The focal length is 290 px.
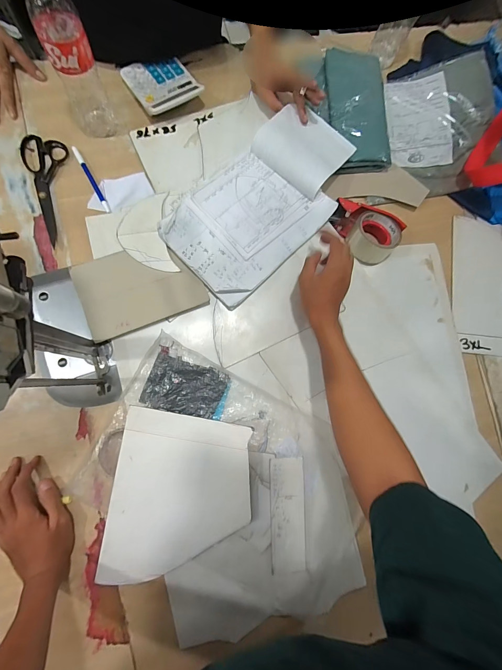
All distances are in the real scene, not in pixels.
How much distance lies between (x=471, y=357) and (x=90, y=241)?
31.11 inches

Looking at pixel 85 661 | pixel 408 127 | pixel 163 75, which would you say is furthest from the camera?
pixel 408 127

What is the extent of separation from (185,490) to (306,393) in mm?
271

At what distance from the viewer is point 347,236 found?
1.983 ft

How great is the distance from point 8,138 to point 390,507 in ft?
2.799

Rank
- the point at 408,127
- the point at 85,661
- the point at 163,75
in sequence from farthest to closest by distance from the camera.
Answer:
the point at 408,127 → the point at 163,75 → the point at 85,661

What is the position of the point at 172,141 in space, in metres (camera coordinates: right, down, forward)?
(-0.159, -0.389, 0.591)

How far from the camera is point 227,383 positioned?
1.691 ft

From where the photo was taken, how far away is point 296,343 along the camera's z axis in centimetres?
56.4

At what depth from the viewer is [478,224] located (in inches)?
25.33

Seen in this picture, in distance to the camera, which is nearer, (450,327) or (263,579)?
(263,579)

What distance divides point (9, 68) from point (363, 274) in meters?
0.778

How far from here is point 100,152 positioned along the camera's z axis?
56.8 cm

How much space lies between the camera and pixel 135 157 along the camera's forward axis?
57.6 centimetres

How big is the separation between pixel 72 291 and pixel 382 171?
66.7 centimetres

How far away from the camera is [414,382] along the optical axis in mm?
592

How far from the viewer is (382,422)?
0.388m

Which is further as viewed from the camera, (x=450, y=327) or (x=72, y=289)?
(x=450, y=327)

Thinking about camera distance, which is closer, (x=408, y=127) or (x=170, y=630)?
(x=170, y=630)

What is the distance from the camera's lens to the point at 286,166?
58.7 cm

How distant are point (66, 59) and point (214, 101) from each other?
27.9 centimetres

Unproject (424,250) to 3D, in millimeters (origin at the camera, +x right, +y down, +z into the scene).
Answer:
(374, -182, 634)

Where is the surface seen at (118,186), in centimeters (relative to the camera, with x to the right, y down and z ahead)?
(-25.5, -28.6, 56.5)
